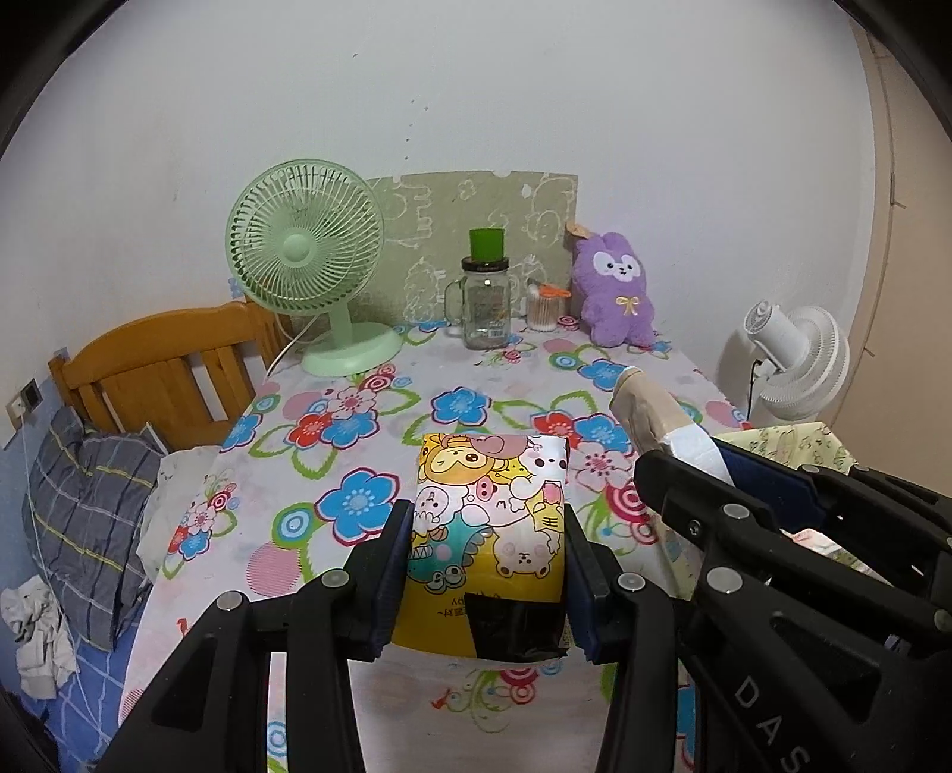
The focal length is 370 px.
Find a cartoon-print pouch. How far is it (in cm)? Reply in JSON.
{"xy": [491, 495], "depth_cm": 10.3}
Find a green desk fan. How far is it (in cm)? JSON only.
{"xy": [305, 229], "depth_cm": 35.1}
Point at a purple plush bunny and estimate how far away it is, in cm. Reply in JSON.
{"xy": [606, 272], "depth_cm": 55.0}
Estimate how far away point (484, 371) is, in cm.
51.4
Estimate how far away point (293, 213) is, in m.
0.338
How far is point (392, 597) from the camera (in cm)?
7.9
